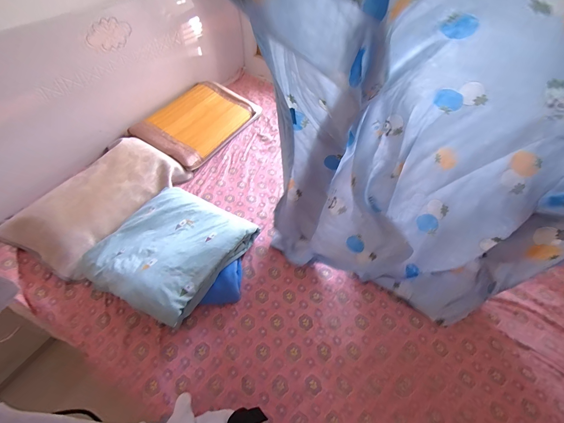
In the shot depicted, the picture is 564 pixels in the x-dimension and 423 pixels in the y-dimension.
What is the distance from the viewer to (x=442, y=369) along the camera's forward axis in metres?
0.895

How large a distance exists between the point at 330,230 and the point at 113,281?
2.509ft

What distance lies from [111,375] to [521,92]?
53.87 inches

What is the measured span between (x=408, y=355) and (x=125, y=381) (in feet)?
2.957

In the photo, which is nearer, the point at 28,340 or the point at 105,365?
the point at 105,365

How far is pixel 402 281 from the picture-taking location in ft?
3.328

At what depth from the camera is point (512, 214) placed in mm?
807

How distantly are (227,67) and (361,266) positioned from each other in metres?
1.643

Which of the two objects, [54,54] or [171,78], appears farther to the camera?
[171,78]

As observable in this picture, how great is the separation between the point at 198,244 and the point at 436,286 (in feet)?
2.880

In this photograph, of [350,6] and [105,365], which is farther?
[105,365]

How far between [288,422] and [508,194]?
91.1 centimetres

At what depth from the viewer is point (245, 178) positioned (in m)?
1.325

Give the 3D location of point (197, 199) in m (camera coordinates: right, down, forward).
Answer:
(-0.365, -0.051, 1.147)

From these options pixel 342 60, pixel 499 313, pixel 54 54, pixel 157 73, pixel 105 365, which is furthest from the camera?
pixel 157 73

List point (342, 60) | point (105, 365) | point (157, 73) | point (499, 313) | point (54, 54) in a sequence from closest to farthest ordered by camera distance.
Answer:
1. point (342, 60)
2. point (105, 365)
3. point (54, 54)
4. point (499, 313)
5. point (157, 73)

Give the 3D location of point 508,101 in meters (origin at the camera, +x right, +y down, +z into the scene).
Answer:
(0.586, -0.286, 0.718)

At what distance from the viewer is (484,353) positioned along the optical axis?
93.4cm

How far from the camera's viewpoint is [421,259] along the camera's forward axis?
105.3 centimetres

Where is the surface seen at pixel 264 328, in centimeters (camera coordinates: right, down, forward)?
(-5.9, 39.8, 91.3)

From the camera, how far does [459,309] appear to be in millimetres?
986

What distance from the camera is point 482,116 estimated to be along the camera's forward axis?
786 millimetres

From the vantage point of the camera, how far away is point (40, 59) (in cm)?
88.2
